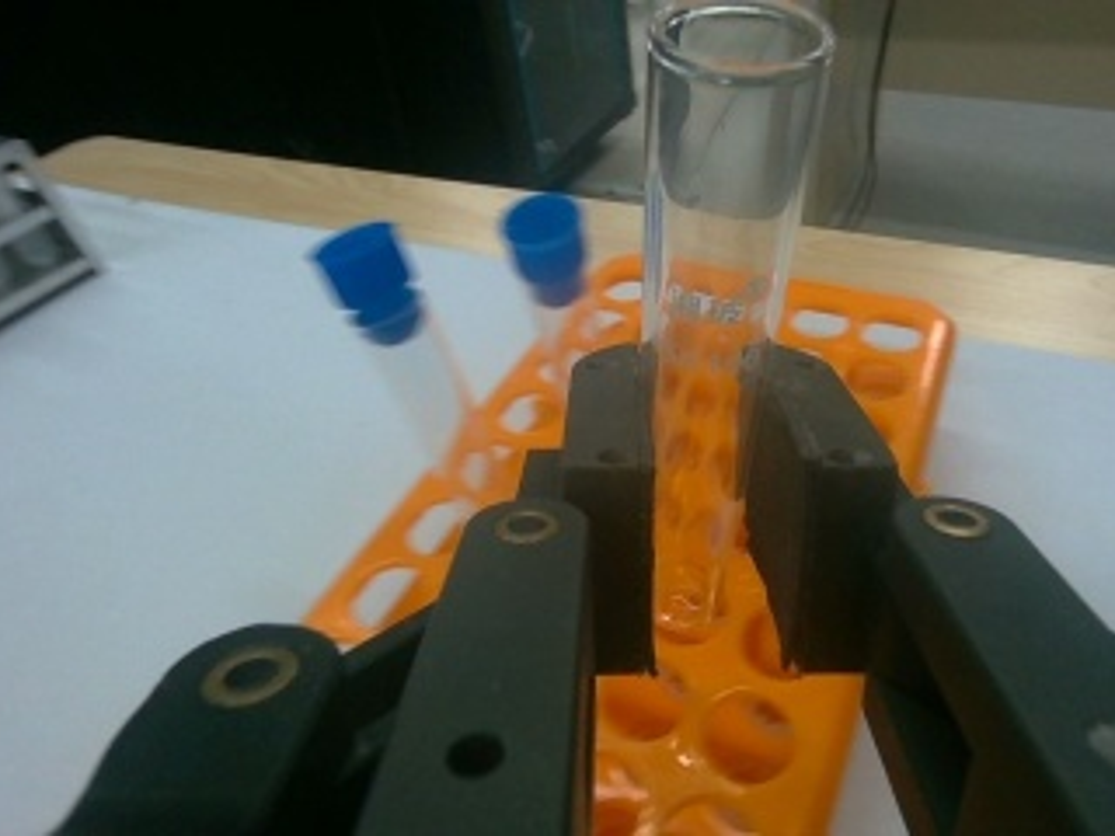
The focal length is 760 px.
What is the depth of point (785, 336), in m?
0.24
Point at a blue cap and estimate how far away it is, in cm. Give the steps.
Location: (541, 224)
Edge pixels: (543, 196), (543, 304)
Apparent span = 304 - 196 = 108 px
True span ~ 2.2 cm
Distance from the camera = focal length * true span / apparent span = 760 * 2.2 / 108 = 15.5 cm
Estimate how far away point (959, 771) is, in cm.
6.6
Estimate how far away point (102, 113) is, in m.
1.25
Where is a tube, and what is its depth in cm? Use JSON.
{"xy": [719, 85], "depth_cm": 6.2}
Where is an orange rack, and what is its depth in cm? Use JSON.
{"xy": [719, 733], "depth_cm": 15.0}
